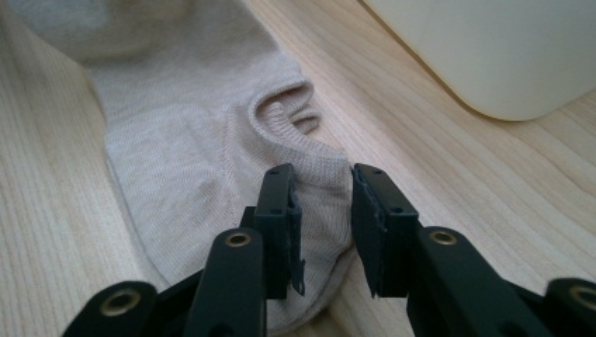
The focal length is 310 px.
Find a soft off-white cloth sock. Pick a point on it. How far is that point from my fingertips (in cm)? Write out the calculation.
Where the fingertips would meet: at (321, 186), depth ≈ 11.2 cm
Soft off-white cloth sock: at (204, 90), depth ≈ 12.9 cm
Forward = object depth - fingertip depth = 12.9 - 11.2 = 1.7 cm
Right of the fingertips ≈ -4.8 cm
Down from the fingertips ≈ -3.9 cm
Total distance = sqrt(forward^2 + right^2 + down^2) = sqrt(1.7^2 + (-4.8)^2 + (-3.9)^2) = 6.4 cm
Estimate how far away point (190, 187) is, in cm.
10.3
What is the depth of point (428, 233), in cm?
6.2
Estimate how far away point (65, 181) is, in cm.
12.1
